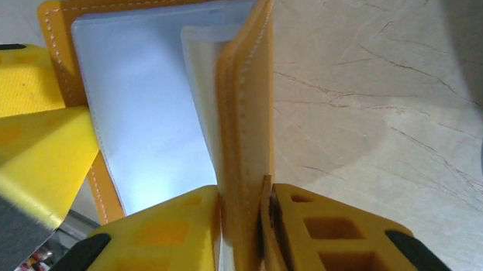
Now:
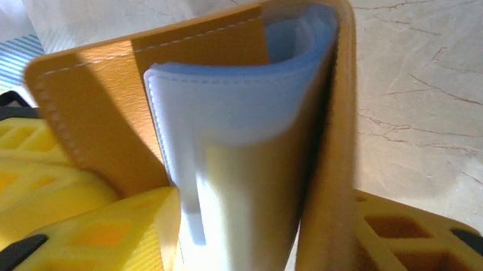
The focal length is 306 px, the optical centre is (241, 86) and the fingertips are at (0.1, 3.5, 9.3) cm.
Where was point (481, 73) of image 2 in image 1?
[417, 43]
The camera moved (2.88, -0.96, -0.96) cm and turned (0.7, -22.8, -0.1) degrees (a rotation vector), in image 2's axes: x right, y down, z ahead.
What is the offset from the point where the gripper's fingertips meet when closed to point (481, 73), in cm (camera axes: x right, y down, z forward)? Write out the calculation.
Match in image 1: (417, 43)
Lens distortion: small
With the camera's turn undone = (417, 43) rotated by (-0.7, 22.8, 0.1) degrees = (642, 30)
Disparity in x = 642 - 481 = 161 px
Pixels from centre = 642 - 241 = 401 px
Depth = (focal length × move right - pixels from centre × move ahead) / disparity = (306 × 2.88 - 401 × (-0.96)) / 161 = (881.28 - (-384.96)) / 161 = 1266.24 / 161 = 7.9 cm
Right of the camera = (x - centre x) × depth / focal length = (481 - 241) × 7.9 / 306 = 6.2 cm
Down from the camera = (y - centre y) × depth / focal length = (73 - 86) × 7.9 / 306 = -0.3 cm
From the fingertips = (right, down, depth) - fingertips = (6.2, -0.3, 7.9) - (0.1, 3.5, 9.3) = (6.1, -3.8, -1.4) cm
Would the fingertips close on that exact spot? no
